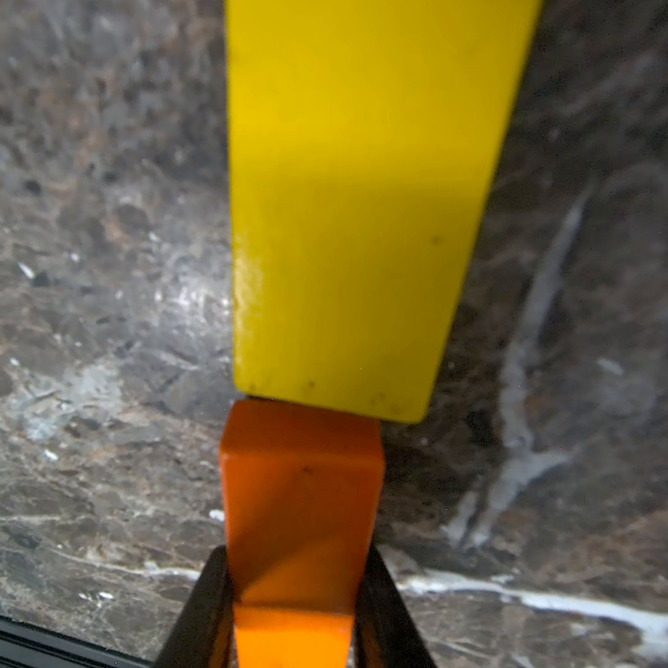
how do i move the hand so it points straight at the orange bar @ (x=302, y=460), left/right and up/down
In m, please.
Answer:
0.001 meters right and 0.042 meters up, then it's aligned.
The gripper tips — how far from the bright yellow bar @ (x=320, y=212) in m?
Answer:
About 0.082 meters straight-line.
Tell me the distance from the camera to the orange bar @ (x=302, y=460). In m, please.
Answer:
0.064 meters or so.
